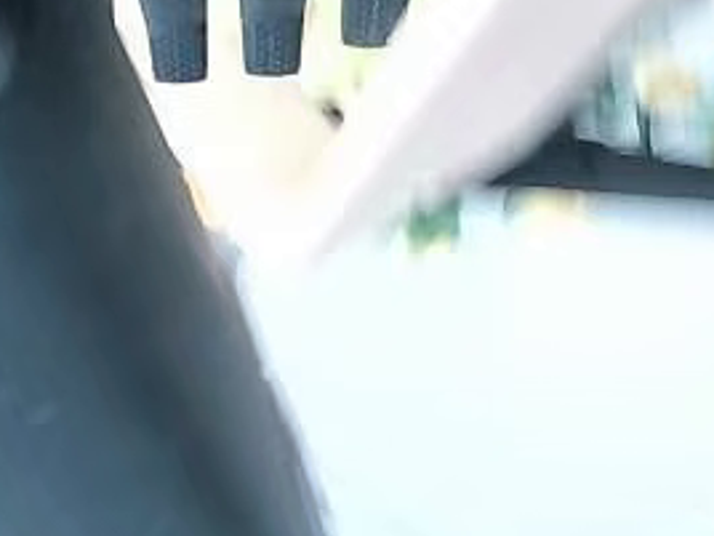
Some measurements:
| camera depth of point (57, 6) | 0.058 meters |
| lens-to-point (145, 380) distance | 0.076 meters |
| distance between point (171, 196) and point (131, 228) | 0.007 meters |
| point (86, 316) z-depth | 0.068 meters |
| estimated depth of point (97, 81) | 0.065 meters |
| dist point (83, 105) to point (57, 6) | 0.009 meters |
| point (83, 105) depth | 0.063 meters |
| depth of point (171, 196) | 0.077 meters |
